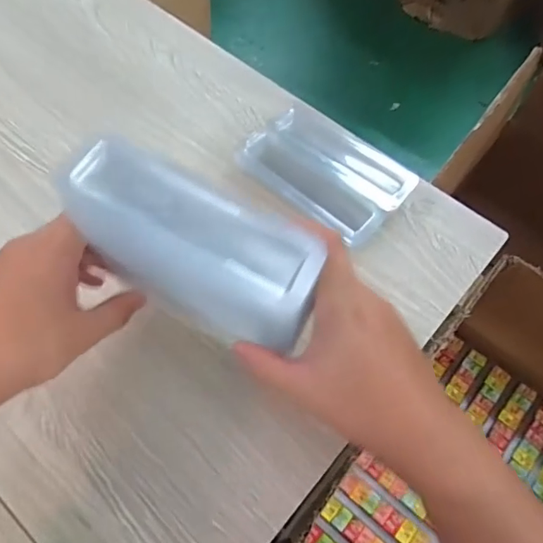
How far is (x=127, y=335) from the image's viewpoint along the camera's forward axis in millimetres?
367

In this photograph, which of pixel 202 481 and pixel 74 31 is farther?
pixel 74 31

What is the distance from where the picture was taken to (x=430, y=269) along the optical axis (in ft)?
1.331

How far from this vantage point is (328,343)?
275mm

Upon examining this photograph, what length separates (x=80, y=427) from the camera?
13.39 inches

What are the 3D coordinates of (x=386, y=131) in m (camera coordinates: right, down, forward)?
(0.362, -0.440, 1.535)

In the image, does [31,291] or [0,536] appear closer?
[31,291]

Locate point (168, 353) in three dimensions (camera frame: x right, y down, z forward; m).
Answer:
(-0.077, 0.061, 0.361)

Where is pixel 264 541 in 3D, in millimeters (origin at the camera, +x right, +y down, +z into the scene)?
(-5, 171, 308)

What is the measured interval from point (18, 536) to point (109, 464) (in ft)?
0.219

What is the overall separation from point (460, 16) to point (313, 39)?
0.531 m

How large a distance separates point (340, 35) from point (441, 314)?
5.122 ft

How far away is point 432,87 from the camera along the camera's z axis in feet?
4.658

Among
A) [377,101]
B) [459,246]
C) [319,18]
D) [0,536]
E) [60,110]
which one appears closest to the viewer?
[0,536]

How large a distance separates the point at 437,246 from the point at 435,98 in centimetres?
116.3

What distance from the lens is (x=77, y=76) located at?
1.653 feet

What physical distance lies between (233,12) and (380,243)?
165.2cm

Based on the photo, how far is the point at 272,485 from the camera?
0.325 metres

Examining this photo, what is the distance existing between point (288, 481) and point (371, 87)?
4.608 feet

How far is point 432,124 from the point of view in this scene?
1.451 m

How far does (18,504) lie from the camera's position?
1.044 ft

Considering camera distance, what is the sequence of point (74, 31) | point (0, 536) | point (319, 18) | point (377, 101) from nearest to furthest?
1. point (0, 536)
2. point (74, 31)
3. point (377, 101)
4. point (319, 18)

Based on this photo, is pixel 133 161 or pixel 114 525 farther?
pixel 133 161
